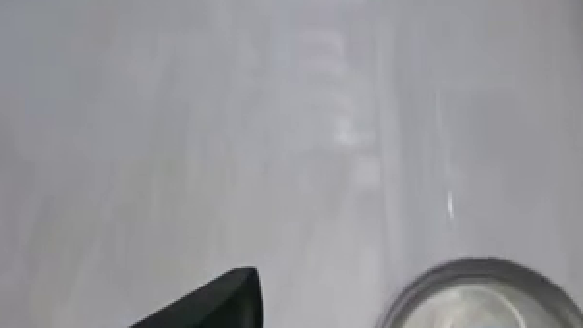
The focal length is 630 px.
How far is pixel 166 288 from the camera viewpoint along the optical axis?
0.923ft

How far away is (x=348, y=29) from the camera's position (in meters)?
0.362

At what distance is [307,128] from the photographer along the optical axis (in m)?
0.326

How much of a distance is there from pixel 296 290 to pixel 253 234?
0.034 metres

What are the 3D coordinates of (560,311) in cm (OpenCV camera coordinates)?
(6.1, 3.3, 13.3)

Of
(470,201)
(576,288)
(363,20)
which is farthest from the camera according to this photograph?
(363,20)

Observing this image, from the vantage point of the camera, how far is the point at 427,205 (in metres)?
0.302

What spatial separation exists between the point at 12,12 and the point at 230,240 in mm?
179

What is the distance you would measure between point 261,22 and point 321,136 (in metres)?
0.082

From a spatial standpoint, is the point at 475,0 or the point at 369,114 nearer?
the point at 369,114

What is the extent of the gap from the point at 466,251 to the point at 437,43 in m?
0.131

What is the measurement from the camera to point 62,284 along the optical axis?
0.283 meters

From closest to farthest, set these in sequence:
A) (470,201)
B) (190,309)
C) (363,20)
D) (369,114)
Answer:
(190,309) < (470,201) < (369,114) < (363,20)

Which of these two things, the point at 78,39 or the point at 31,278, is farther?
the point at 78,39

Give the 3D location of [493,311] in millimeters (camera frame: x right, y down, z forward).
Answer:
(45, 33, 135)

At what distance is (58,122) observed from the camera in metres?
0.326

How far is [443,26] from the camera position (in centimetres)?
36.5

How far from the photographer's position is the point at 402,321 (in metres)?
0.135

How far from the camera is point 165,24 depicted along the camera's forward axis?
361 millimetres

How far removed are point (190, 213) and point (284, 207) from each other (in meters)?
0.043

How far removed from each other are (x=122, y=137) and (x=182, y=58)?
5.6 centimetres

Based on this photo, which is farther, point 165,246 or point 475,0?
point 475,0

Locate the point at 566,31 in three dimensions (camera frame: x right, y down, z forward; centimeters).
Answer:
(16.6, -8.1, 36.4)
